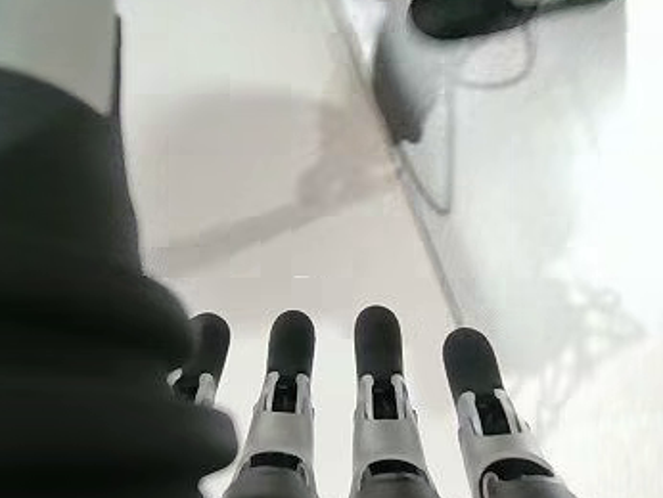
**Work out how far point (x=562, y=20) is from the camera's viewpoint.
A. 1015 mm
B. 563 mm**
B

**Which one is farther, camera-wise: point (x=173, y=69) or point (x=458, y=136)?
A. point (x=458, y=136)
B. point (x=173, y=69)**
A

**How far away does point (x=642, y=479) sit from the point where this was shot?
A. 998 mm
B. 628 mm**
B

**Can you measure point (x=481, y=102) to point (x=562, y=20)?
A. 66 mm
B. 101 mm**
B

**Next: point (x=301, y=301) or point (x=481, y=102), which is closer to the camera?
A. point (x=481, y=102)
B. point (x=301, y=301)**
B

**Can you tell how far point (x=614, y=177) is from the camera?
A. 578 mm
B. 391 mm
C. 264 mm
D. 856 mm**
A

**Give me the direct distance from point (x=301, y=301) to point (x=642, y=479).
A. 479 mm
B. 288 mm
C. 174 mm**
A

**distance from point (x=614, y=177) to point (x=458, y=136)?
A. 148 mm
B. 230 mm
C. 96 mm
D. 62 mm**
A

